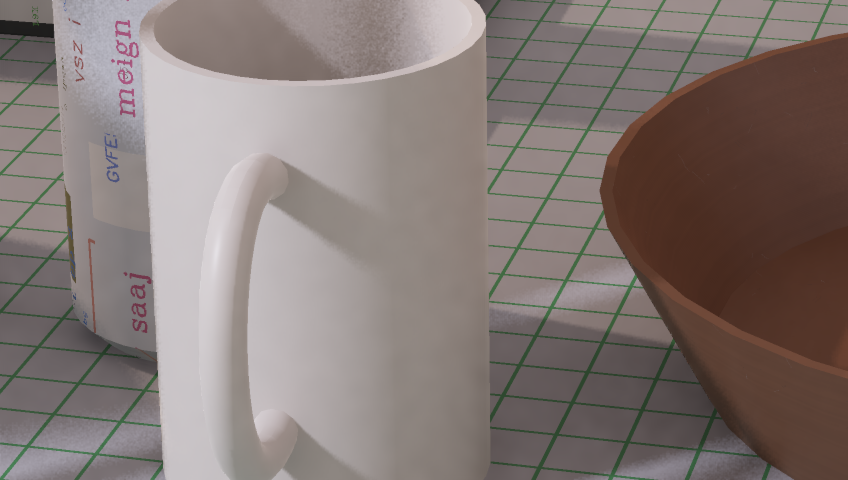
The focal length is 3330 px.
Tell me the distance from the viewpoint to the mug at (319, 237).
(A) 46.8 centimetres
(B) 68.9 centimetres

(B)

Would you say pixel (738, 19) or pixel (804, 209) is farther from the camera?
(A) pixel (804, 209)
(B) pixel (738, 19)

(B)

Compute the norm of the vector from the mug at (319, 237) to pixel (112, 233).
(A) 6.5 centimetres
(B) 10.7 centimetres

(B)

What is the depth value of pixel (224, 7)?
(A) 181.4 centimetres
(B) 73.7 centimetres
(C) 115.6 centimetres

(B)

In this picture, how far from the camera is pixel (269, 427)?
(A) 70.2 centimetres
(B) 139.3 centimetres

(A)

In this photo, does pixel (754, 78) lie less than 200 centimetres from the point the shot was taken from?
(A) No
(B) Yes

(B)

